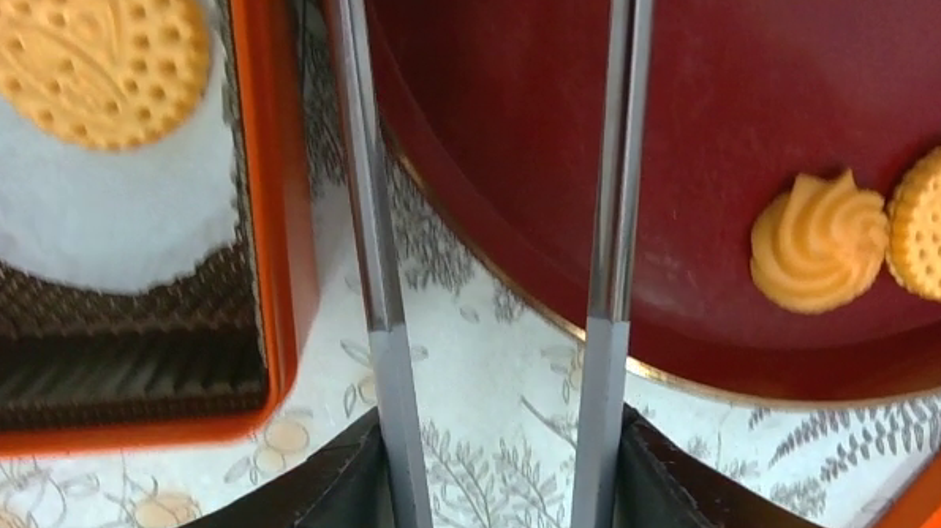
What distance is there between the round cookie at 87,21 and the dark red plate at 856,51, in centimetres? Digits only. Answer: 19.2
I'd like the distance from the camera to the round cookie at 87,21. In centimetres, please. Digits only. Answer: 14.6
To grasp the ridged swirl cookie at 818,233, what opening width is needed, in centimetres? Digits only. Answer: 4.0
